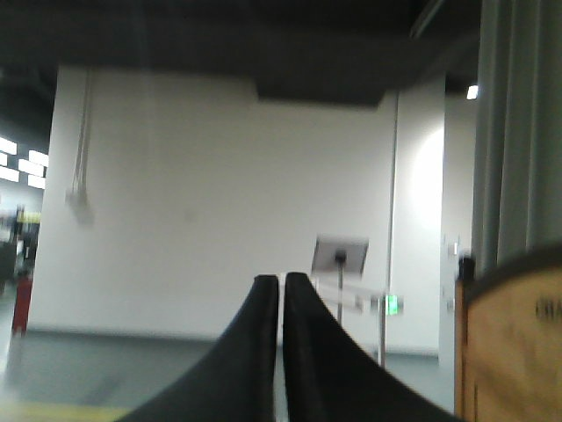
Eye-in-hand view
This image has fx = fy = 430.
farther target (pixel (331, 255), pixel (540, 136)) = pixel (331, 255)
the light wooden panel at (509, 344) distance from viewpoint = 1.17 m
viewer distance to pixel (262, 279) = 0.11 m
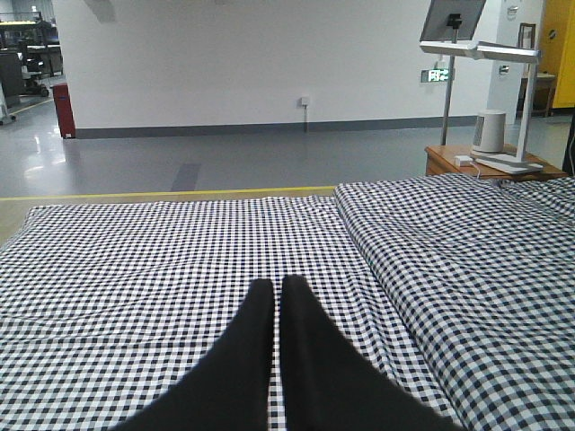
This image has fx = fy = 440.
farther target (the bed at (162, 260), pixel (45, 317)) = the bed at (162, 260)
pixel (86, 357) distance from viewpoint = 0.79 m
viewer distance to pixel (397, 315) = 0.88 m
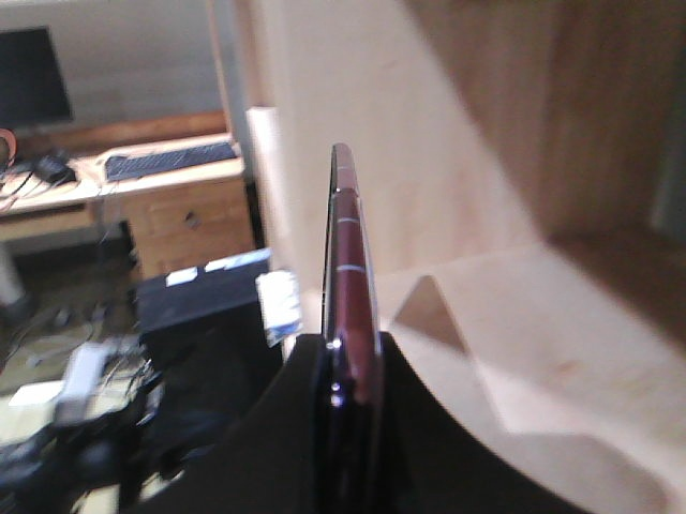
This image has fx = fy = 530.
farther target (the pale shelf at (557, 322), the phone at (345, 246)) = the pale shelf
pixel (530, 429) distance from viewpoint = 0.28 m
viewer distance to pixel (512, 58) = 0.36 m
